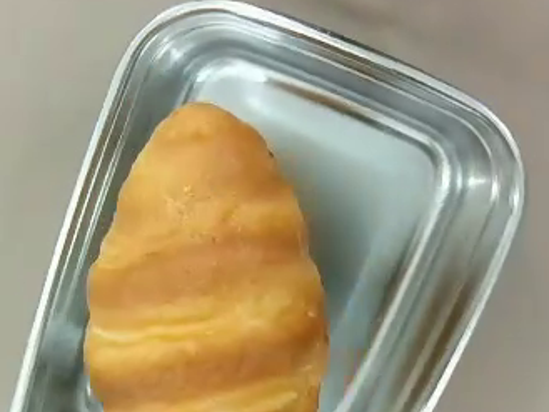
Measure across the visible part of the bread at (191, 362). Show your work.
Actual size ~ 4.6 cm
Endpoints: (86, 356), (322, 370)
Apparent size = sqrt((322 - 86)**2 + (370 - 356)**2) = 236 px
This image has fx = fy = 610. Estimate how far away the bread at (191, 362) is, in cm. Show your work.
Distance = focal length * actual size / apparent size = 610 * 4.6 / 236 = 11.9 cm
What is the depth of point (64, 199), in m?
0.24
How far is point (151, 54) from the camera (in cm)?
17.5
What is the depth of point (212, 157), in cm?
10.9
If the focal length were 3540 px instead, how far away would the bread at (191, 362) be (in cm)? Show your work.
Distance = focal length * actual size / apparent size = 3540 * 4.6 / 236 = 69.0 cm
